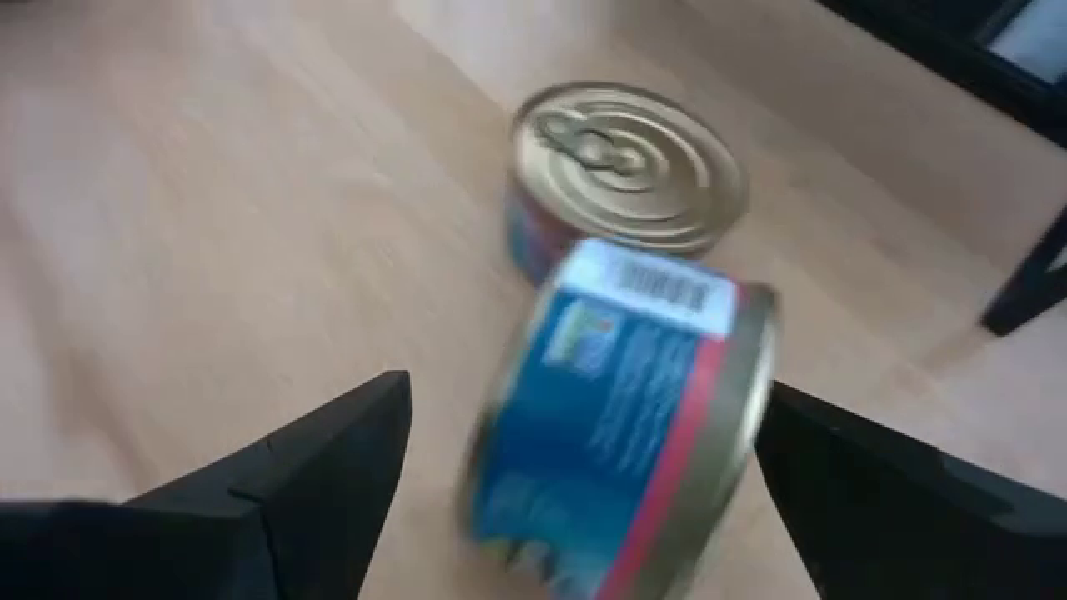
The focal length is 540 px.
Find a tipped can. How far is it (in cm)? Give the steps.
Location: (626, 417)
Endpoints: (501, 379), (741, 473)
Span in pixels = √((741 − 501)² + (473 − 379)²) = 258 px
Actual span ≈ 4.4 cm
Depth = focal length × actual span / span in pixels = 540 × 4.4 / 258 = 9.2 cm
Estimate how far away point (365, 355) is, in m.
0.176
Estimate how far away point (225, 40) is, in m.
0.259
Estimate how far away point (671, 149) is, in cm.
19.7
